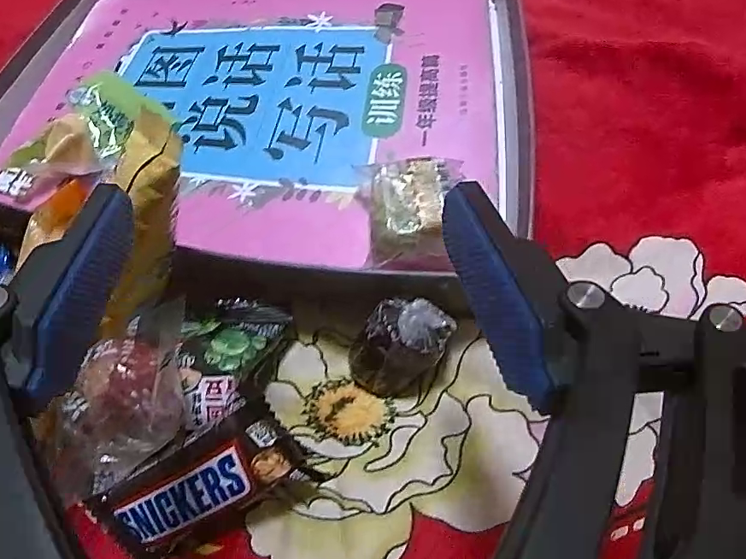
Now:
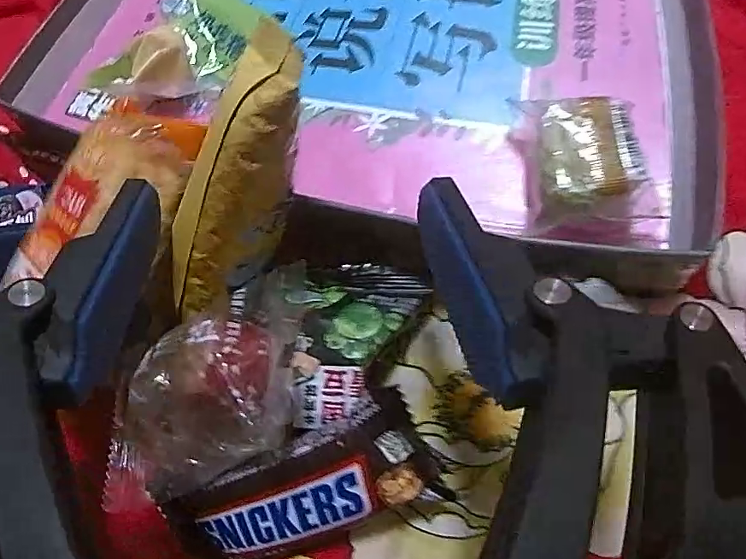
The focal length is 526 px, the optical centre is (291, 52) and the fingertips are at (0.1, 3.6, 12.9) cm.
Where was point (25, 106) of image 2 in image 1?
out of view
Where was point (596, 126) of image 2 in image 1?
[417, 181]
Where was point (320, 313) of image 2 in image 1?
[201, 337]
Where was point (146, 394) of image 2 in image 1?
[68, 401]
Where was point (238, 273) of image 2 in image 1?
[134, 307]
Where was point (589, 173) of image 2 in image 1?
[412, 218]
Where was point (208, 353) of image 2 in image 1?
[110, 364]
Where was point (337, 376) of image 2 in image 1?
[216, 385]
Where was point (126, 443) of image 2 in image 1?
[52, 447]
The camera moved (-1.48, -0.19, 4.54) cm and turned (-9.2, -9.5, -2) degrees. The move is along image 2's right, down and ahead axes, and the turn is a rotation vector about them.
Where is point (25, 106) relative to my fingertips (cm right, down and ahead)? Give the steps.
Match in image 1: out of view, so can't triangulate
Depth by eye ≈ 25.3 cm
Right of the camera ≈ -14.2 cm
Down from the camera ≈ 2.9 cm
From the fingertips = (right, down, depth) - fingertips = (-14.2, 2.9, 25.3) - (0.1, 3.6, 12.9) = (-14.3, -0.7, 12.4) cm
Between the fingers? no
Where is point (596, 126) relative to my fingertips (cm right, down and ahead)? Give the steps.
Match in image 1: (417, 181)
Lens distortion: too large to triangulate
Depth by eye ≈ 14.0 cm
Right of the camera ≈ 9.3 cm
Down from the camera ≈ 2.3 cm
From the fingertips = (right, down, depth) - fingertips = (9.3, 2.3, 14.0) - (0.1, 3.6, 12.9) = (9.2, -1.3, 1.1) cm
Between the fingers? no
